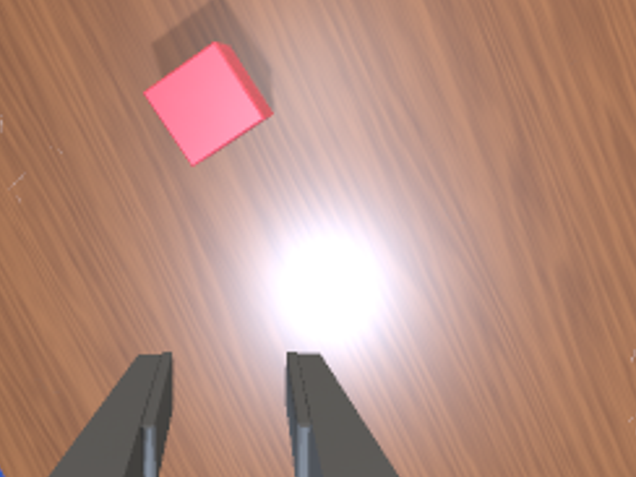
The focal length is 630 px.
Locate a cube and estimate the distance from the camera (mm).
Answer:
(207, 102), 316 mm

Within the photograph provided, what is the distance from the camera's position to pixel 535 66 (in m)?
0.351

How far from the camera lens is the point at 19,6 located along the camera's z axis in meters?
0.351

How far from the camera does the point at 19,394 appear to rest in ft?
1.352

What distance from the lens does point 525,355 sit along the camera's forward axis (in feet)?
1.283

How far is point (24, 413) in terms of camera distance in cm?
41.5

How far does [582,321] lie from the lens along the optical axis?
38.5 cm

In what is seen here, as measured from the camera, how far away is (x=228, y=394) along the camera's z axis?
1.330 ft

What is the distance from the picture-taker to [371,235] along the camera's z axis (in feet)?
1.236
